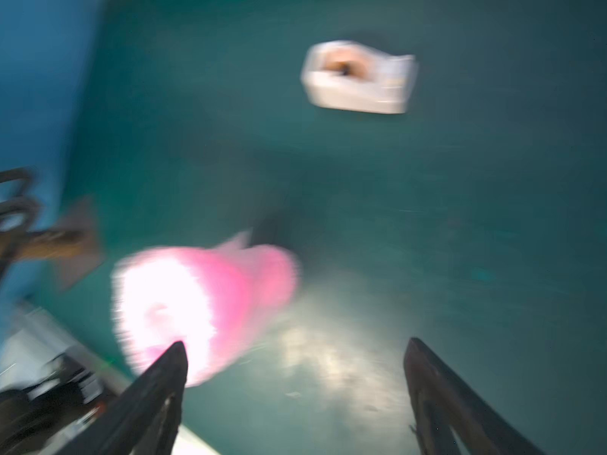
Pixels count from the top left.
[request] From the camera, how far is the spot at (579, 250) (centimeters)?
[reply] 26.4 centimeters.
[request] Depth estimate for the spot at (523, 119), please. [centimeters]
[reply] 28.4 centimeters.
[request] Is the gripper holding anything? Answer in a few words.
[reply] No, it's holding nothing.
[request] what depth is the spot at (185, 133) at
[centimeters]
[reply] 43.3 centimeters.
[request] How much distance separates the camera from the spot at (359, 79) (centimeters)?
[reply] 30.0 centimeters.
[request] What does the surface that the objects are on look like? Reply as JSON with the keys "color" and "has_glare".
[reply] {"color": "dark green", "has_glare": true}
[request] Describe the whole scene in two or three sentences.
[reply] A blurry view looks down on a dark green surface, with two dark gripper fingers at the bottom edge. A bright pink, cup-like object lies at the left, partly washed out by glare, and a small whitish object with a brownish round part sits near the top. Along the left side there is a blue area, a brownish metal-looking piece and some dark clutter.
